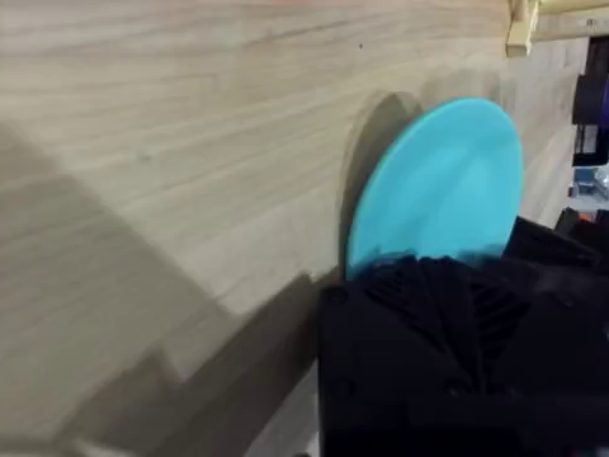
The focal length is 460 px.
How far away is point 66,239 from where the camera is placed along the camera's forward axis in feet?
0.290

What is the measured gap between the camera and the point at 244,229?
131 mm

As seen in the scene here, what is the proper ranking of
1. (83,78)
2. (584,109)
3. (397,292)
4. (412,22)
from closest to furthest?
(83,78), (397,292), (412,22), (584,109)

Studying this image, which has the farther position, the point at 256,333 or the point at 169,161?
the point at 256,333

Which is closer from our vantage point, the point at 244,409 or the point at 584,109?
the point at 244,409

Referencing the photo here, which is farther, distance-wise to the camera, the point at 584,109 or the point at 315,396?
the point at 584,109

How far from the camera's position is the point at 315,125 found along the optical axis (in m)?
0.153

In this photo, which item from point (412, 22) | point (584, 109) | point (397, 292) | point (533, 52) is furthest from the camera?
point (584, 109)

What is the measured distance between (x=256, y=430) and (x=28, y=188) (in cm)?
10.5

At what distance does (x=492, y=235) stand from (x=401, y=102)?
7.5 centimetres

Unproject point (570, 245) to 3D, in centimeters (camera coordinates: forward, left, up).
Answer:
(25.1, -14.5, -0.9)

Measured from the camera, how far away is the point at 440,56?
0.797 feet

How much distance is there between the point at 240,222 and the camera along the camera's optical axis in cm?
12.9

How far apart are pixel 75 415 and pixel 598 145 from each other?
1.664 metres

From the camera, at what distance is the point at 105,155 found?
0.093 m

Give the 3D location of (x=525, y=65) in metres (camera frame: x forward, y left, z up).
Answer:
(0.434, -0.208, 0.153)

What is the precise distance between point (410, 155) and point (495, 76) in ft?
0.695

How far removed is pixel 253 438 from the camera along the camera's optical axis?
0.149 meters

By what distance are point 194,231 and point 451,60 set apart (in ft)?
0.662

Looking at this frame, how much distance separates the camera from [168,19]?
0.330 ft

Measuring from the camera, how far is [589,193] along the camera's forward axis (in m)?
2.429

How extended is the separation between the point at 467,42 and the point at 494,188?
0.116 m

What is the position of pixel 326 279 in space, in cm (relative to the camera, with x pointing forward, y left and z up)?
(16.6, -0.8, -1.9)
